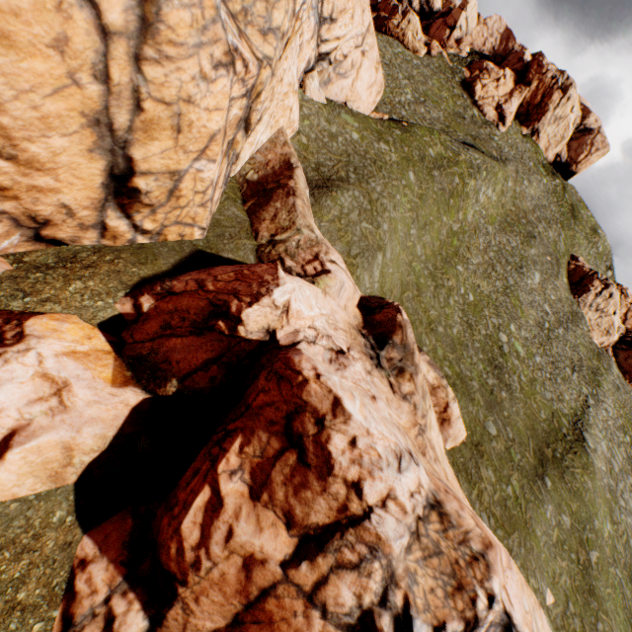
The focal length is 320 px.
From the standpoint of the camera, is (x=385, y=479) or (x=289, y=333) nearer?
(x=385, y=479)

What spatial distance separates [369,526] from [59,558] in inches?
341

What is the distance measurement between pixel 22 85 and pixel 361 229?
19427 millimetres

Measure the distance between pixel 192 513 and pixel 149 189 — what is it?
38.2 ft

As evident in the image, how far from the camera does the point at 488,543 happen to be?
10875mm

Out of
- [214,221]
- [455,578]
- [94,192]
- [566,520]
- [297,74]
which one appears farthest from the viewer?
[566,520]

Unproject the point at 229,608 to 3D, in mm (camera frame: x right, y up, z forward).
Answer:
(-2307, -7818, 8438)

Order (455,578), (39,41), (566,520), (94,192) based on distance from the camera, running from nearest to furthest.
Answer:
(39,41) < (455,578) < (94,192) < (566,520)

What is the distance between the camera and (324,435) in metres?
9.75

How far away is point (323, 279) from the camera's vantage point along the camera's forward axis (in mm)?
18234

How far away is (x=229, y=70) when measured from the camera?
35.3 feet

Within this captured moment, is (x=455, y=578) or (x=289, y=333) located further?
(x=289, y=333)

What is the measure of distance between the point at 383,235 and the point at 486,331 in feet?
57.0

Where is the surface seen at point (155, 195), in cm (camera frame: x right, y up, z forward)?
(-659, 497, 1298)

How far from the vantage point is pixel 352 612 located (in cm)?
840

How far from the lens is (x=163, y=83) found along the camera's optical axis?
9547mm

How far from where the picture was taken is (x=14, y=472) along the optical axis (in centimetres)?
872

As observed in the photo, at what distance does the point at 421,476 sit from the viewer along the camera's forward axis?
11.5 metres

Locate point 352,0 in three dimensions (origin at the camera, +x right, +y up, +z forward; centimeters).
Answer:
(258, 2262, 2266)

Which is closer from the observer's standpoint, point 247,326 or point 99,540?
point 99,540

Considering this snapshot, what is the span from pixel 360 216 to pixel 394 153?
11.2 meters

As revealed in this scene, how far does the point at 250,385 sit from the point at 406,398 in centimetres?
946

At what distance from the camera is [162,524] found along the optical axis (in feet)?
30.2
